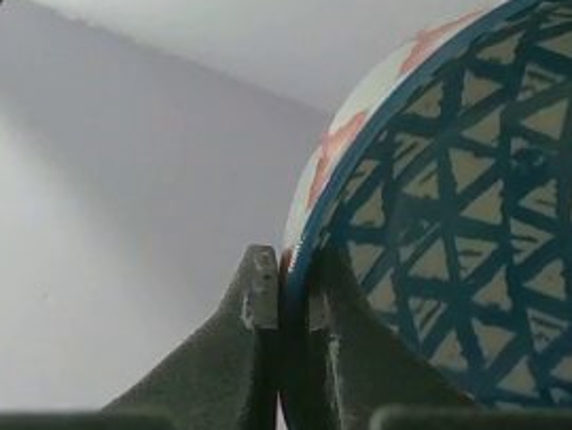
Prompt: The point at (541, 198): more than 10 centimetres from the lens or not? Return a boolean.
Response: true

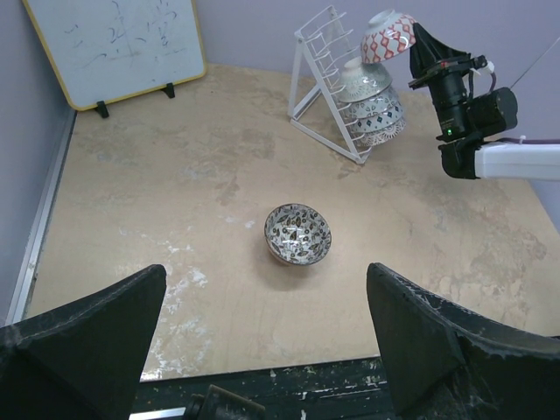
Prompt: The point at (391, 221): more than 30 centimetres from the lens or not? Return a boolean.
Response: true

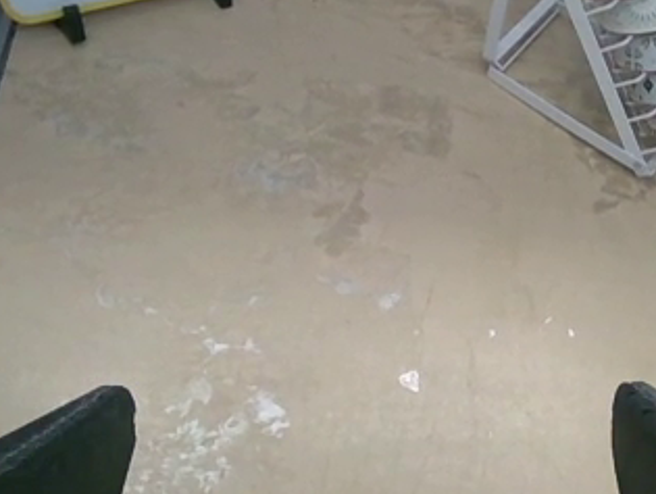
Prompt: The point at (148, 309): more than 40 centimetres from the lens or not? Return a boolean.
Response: true

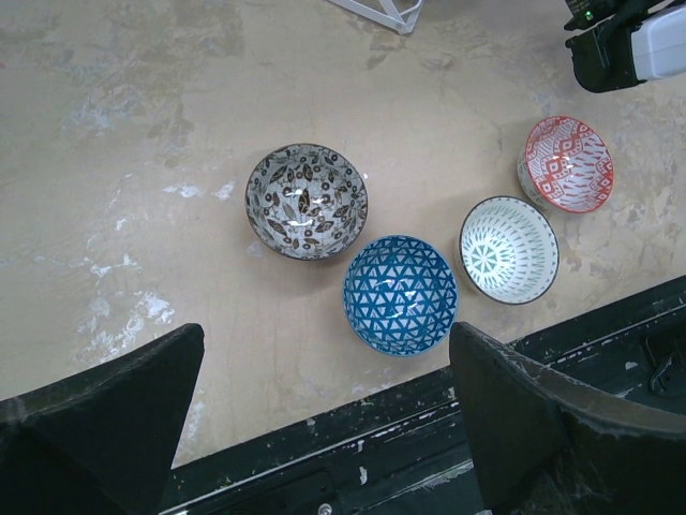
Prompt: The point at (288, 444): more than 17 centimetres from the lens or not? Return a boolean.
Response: true

